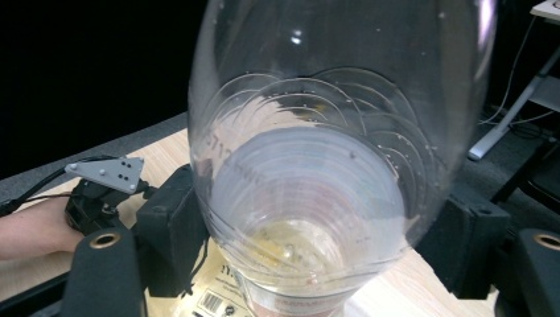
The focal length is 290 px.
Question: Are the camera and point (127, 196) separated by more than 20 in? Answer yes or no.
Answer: no

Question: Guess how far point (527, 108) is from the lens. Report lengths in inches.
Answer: 63.7

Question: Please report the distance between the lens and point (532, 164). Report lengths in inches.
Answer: 35.0

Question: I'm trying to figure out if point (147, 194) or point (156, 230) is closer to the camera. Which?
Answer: point (156, 230)

